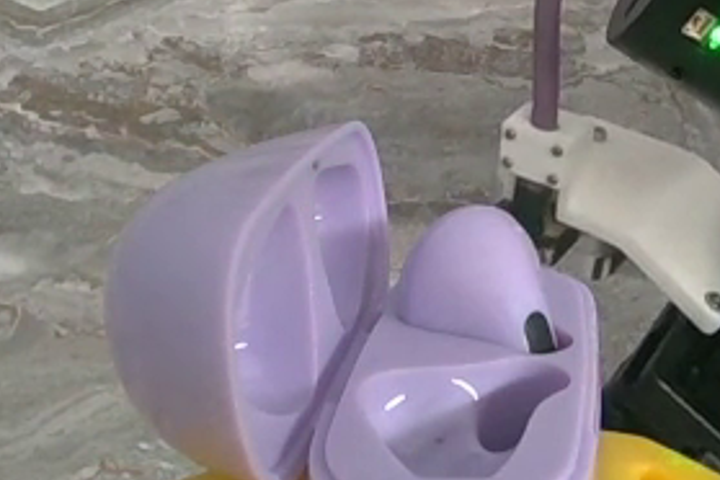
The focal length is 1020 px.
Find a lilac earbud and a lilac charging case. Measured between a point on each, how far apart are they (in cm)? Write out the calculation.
Lilac earbud: at (470, 285), depth ≈ 8.7 cm
Lilac charging case: at (432, 401), depth ≈ 7.8 cm
Offset in the image plane ≈ 0.8 cm
Depth offset = 8.7 - 7.8 = 0.9 cm
Total distance = √(offset in the image plane² + depth offset²) = √(0.8² + 0.9²) = 1.2 cm
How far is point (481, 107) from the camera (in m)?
0.47
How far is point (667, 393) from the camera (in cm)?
24.9
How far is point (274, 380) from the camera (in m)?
0.07
